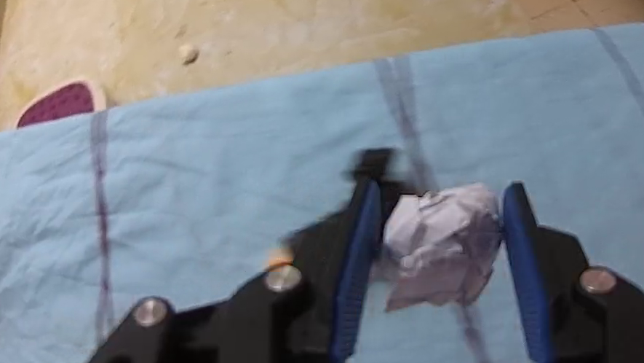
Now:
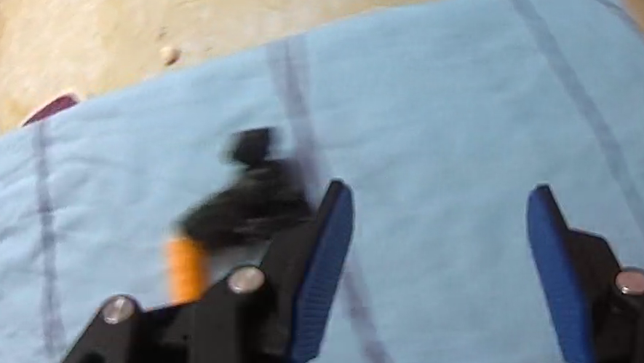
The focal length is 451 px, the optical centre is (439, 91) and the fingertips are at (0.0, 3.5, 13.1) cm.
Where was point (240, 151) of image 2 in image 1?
[358, 170]
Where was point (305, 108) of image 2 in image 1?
[416, 129]
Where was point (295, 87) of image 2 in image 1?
[406, 109]
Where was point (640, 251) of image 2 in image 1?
out of view
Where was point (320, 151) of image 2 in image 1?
[431, 173]
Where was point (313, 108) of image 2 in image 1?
[424, 130]
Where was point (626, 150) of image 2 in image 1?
out of view
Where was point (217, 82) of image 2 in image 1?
[317, 94]
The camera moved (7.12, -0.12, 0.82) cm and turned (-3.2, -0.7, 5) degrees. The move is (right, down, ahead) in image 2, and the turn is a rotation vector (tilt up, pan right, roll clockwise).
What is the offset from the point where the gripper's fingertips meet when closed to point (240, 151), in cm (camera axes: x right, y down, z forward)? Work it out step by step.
Same point in image 1: (358, 170)
Lens distortion: too large to triangulate
Depth by eye: about 21.5 cm
Right of the camera: about -10.3 cm
Down from the camera: about 3.1 cm
From the fingertips = (right, down, depth) - fingertips = (-10.3, 3.1, 21.5) - (0.0, 3.5, 13.1) = (-10.3, -0.4, 8.4) cm
Between the fingers? no
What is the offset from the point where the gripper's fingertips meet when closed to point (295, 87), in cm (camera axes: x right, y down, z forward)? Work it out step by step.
Same point in image 1: (406, 109)
Lens distortion: small
Without the rotation = (406, 109) rotated by (3.2, 0.7, -5) degrees = (412, 86)
Parallax in x = 412 - 295 = 117 px
Pixels from centre = 412 - 439 = -27 px
Depth = (focal length * move right - pixels from centre * move ahead) / parallax = (451 * 7.12 - (-27) * 0.82) / 117 = (3211.12 - (-22.14)) / 117 = 3233.26 / 117 = 27.6 cm
Right of the camera: about -9.1 cm
Down from the camera: about -0.2 cm
From the fingertips = (right, down, depth) - fingertips = (-9.1, -0.2, 27.6) - (0.0, 3.5, 13.1) = (-9.1, -3.7, 14.5) cm
Between the fingers? no
